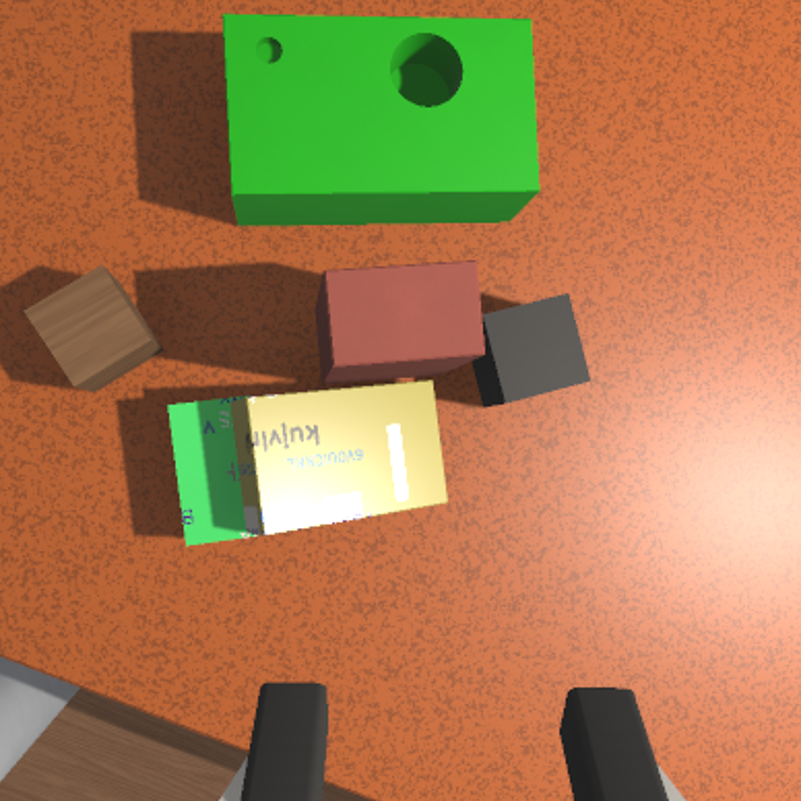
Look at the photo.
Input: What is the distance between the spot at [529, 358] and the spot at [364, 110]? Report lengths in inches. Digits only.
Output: 5.1
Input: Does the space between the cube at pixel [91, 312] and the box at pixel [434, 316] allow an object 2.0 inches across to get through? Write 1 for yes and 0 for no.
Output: 1
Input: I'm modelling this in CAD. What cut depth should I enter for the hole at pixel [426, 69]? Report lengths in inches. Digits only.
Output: 1.1
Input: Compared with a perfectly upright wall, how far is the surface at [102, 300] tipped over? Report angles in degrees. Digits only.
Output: 90
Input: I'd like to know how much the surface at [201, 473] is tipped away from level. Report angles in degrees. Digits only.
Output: 0
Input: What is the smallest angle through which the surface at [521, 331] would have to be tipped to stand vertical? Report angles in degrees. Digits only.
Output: 90
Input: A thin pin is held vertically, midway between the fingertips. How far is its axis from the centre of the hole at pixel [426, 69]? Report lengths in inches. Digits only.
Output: 8.0
